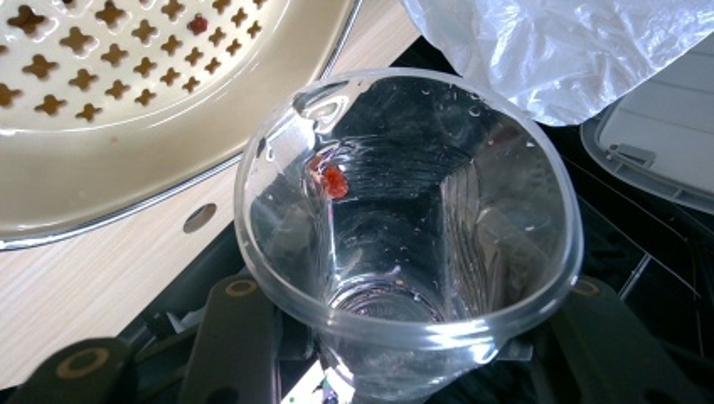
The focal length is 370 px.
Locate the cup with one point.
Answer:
[404,244]

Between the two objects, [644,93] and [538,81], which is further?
[644,93]

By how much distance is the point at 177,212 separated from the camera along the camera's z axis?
1.321ft

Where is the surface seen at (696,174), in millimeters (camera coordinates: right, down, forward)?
(242, -20, 259)

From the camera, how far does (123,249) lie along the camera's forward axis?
1.225 ft

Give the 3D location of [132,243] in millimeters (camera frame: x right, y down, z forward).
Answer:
(-230, 43, 374)

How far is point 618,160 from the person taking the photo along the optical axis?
28.9cm

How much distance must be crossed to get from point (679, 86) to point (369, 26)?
0.307m

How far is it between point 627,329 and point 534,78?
19.4 cm

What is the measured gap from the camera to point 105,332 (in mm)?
473

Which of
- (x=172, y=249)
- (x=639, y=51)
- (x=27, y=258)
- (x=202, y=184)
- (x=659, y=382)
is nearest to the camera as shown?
(x=659, y=382)

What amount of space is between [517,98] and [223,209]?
38.3cm

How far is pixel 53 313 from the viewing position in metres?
0.357

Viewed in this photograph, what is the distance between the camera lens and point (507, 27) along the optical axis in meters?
0.200

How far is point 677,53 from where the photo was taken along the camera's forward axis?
15.9 cm

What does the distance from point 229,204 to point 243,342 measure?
1.499 ft

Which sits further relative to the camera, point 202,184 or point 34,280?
point 202,184

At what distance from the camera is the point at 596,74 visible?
0.196 m
